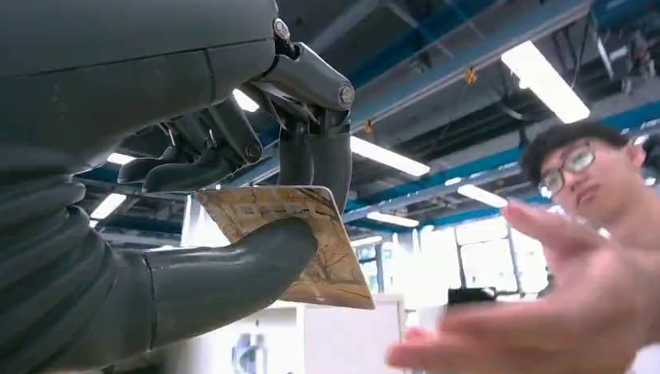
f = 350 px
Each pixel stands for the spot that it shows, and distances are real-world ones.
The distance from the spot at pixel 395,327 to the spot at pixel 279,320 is 11.9 inches.
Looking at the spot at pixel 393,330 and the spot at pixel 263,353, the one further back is the spot at pixel 263,353.
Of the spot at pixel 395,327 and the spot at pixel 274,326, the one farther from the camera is the spot at pixel 274,326.
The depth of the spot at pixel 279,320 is 29.1 inches.
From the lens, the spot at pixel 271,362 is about 29.1 inches away.
